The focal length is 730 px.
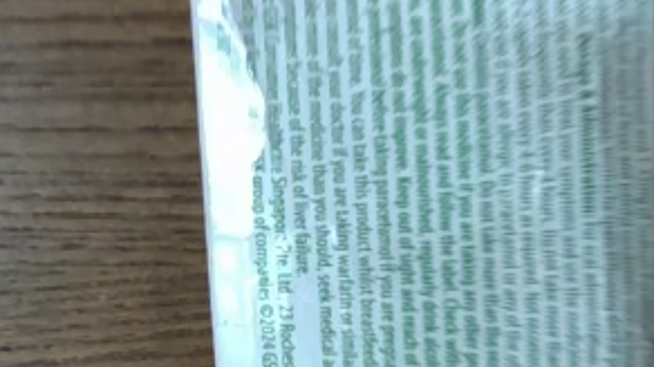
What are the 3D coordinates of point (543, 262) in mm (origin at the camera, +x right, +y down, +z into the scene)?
(23, 9, 77)

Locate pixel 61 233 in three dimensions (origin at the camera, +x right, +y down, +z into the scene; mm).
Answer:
(-38, 7, 108)

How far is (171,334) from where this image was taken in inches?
4.26

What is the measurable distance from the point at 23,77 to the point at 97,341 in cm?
3.9

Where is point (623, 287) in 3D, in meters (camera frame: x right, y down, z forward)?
(0.032, 0.011, 0.076)

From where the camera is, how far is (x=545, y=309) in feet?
0.251

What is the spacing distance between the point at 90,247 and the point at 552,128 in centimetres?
6.8

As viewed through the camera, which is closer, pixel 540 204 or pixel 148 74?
pixel 540 204

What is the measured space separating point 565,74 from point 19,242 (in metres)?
0.079

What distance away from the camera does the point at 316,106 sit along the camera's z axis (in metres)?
0.077

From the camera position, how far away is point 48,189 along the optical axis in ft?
0.354

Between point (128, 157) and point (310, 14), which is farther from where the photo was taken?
point (128, 157)

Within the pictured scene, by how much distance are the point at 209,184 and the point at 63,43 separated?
4.2 cm

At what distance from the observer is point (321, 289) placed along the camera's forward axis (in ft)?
0.256

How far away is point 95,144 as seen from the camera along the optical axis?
107 mm

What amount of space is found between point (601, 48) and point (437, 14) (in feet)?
0.059

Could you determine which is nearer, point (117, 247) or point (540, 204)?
point (540, 204)

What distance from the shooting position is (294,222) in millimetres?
78

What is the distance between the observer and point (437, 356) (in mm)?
77

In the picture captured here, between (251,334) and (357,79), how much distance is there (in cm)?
2.9

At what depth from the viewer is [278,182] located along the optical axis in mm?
78
